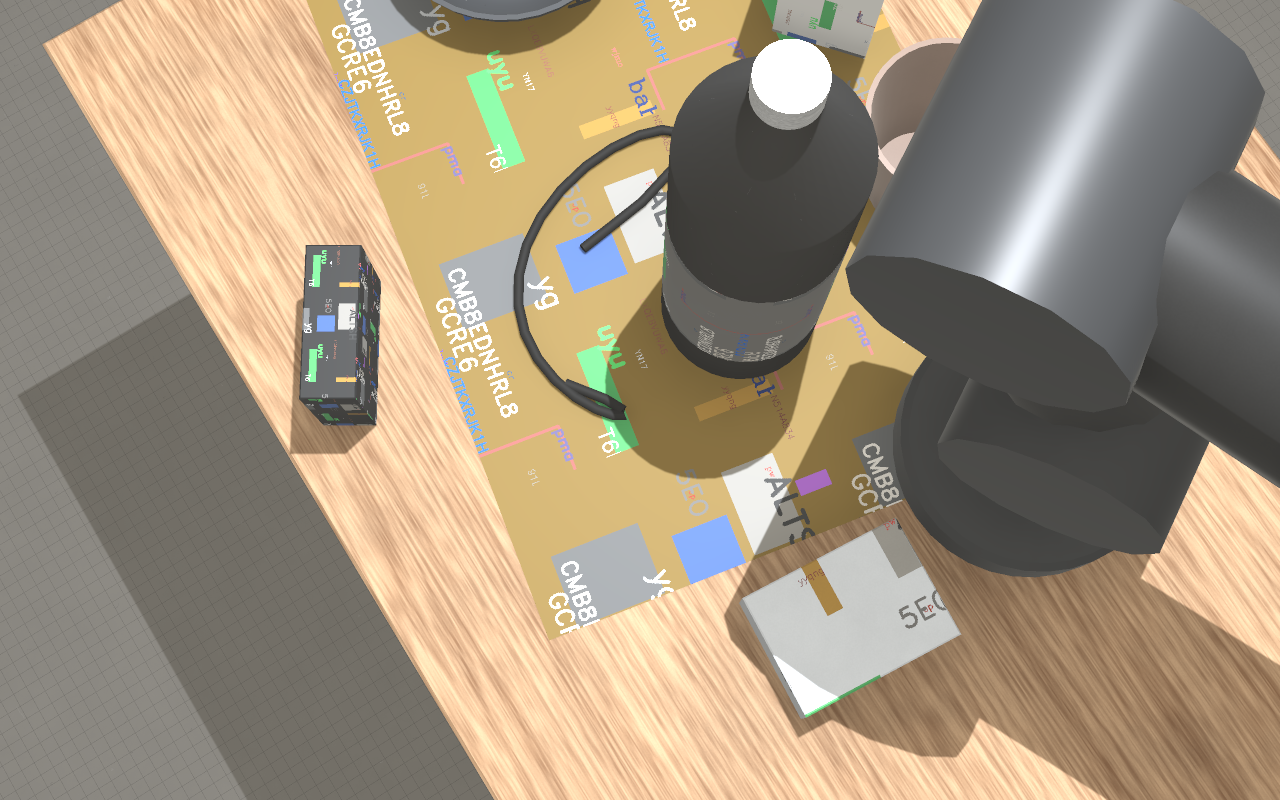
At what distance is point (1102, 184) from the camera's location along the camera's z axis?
534 millimetres

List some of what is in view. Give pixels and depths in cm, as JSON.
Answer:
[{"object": "bottle", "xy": [761, 207], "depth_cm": 66.0}]

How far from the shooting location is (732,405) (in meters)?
0.902

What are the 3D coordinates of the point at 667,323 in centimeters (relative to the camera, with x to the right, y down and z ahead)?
(1.5, -4.2, 89.6)

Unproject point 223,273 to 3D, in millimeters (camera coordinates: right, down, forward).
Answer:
(-234, -71, 918)

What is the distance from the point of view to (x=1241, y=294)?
1.787ft

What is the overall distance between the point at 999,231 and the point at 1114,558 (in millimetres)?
405

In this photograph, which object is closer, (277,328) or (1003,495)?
(1003,495)

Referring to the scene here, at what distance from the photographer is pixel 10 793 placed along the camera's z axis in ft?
5.304

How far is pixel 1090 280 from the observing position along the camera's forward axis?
53.1cm

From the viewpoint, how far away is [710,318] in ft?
2.631

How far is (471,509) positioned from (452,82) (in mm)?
249

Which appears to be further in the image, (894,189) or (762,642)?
(762,642)

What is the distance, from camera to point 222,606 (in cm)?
165.7

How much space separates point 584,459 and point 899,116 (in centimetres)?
25.8

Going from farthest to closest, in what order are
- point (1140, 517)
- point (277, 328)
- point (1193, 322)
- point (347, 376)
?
point (277, 328) > point (347, 376) > point (1140, 517) > point (1193, 322)

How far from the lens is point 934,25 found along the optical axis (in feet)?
3.121

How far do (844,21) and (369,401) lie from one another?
1.101 ft
